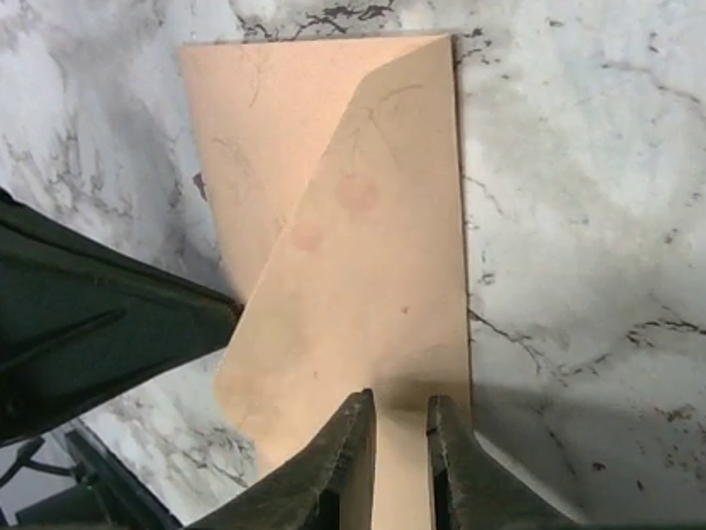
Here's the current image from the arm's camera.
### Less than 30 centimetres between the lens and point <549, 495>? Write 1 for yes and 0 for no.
1

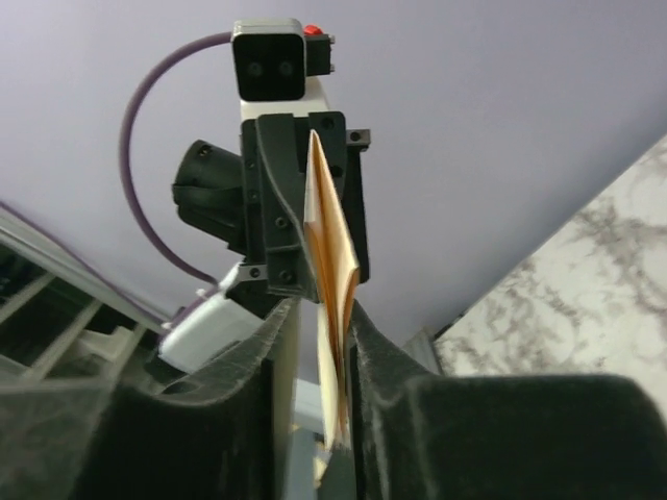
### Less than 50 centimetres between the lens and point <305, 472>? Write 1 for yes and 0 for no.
0

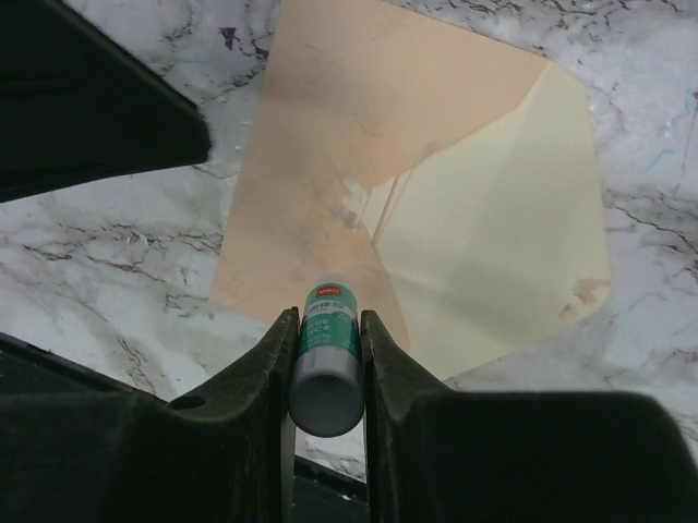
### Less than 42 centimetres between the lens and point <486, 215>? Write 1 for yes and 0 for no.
1

